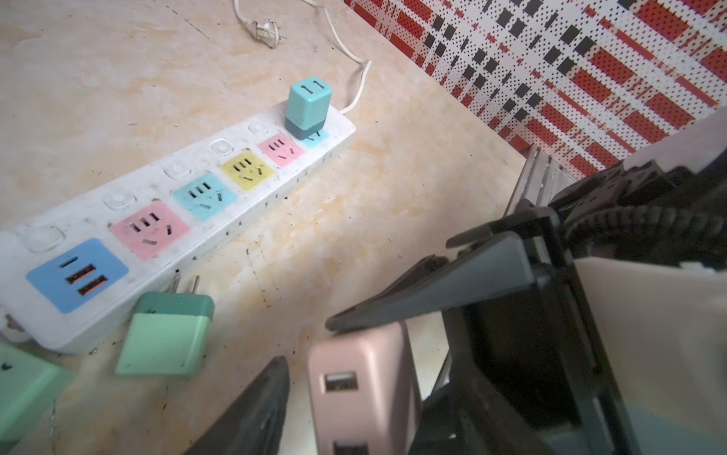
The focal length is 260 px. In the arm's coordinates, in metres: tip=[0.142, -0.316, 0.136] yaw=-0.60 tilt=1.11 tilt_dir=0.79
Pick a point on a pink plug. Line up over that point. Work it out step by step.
Pink plug: at (362, 386)
Where the gripper would land: (367, 372)
Gap right in the image ≈ -0.007 m
Gap up in the image ≈ -0.005 m
Image right, in the arm's axes = (cos(yaw), sin(yaw)) = (cos(-0.60), sin(-0.60)) = (0.825, -0.565)
Image up, in the arm's axes = (-sin(yaw), cos(yaw)) = (0.565, 0.825)
Move = gap right * image right + gap up * image up = -0.007 * (0.825, -0.565) + (-0.005) * (0.565, 0.825) = (-0.009, 0.000) m
New position = tip + move = (0.142, -0.316) + (-0.009, 0.000) = (0.133, -0.316) m
Length of the move = sqrt((-0.009)^2 + 0.000^2) = 0.009 m
Already lined up (within 0.02 m)? 0.009 < 0.02, so yes
